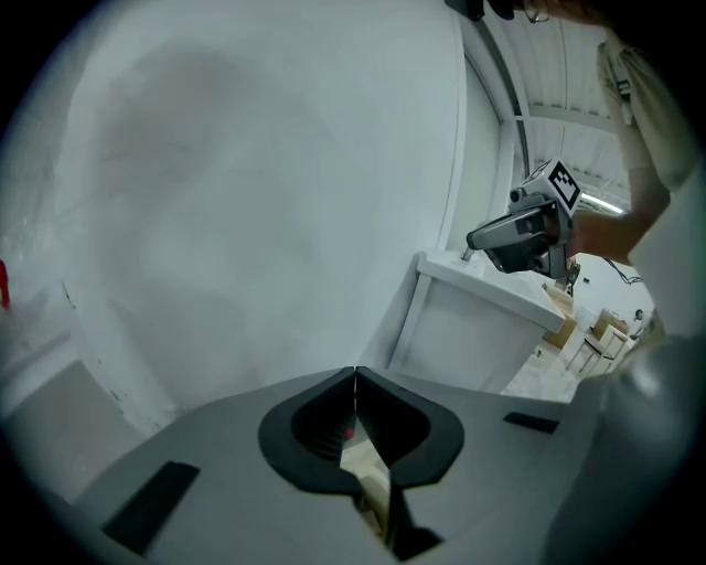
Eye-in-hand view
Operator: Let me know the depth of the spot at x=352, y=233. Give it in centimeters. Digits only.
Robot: 40.3
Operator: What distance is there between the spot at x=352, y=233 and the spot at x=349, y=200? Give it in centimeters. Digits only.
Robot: 8.0
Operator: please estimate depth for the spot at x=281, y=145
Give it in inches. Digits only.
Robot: 9.3
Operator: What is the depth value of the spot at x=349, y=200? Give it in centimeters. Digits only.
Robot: 36.2
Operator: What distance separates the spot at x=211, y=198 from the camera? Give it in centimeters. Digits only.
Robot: 20.7
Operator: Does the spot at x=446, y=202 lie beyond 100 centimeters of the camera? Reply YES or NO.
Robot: NO.
